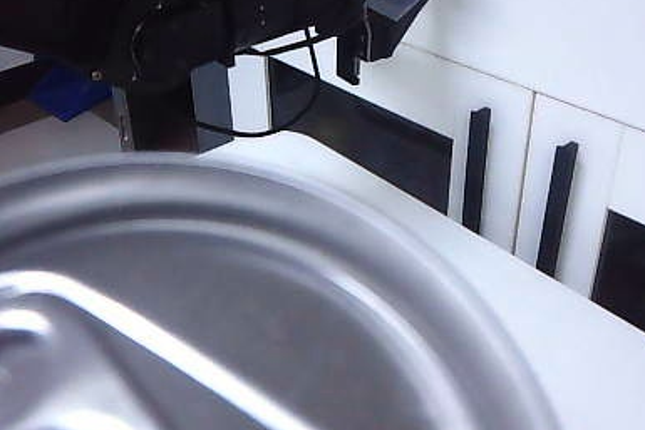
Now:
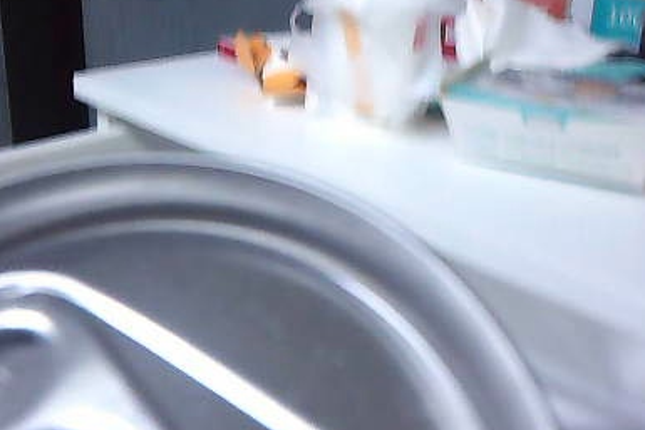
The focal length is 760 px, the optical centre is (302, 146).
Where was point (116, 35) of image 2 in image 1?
out of view
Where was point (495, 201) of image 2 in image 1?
out of view
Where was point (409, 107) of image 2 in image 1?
out of view
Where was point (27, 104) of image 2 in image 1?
out of view
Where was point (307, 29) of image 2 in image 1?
out of view
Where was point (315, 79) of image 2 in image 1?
out of view
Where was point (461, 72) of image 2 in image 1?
out of view
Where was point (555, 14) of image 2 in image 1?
out of view
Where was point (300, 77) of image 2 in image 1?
out of view
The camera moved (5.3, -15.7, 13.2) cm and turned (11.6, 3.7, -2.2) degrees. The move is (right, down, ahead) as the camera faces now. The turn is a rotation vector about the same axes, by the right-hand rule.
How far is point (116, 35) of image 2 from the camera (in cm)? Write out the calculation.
Same point in image 1: out of view, so can't triangulate
Depth by eye ~ 150.3 cm
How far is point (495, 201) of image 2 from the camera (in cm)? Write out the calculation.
Same point in image 1: out of view, so can't triangulate
Depth by eye ~ 41.1 cm
